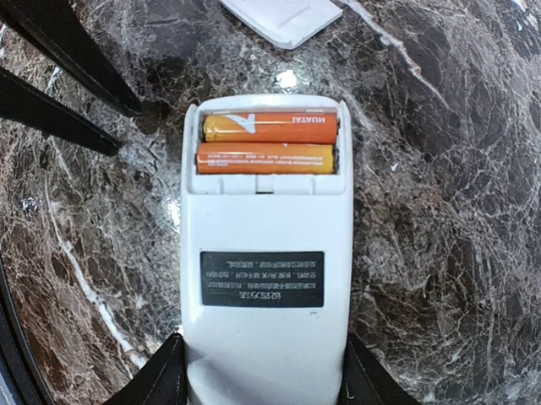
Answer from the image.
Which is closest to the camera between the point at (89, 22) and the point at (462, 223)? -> The point at (462, 223).
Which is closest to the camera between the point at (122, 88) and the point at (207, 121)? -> The point at (122, 88).
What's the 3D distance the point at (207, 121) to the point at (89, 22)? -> Approximately 112 millimetres.
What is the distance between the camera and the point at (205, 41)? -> Approximately 109 millimetres.
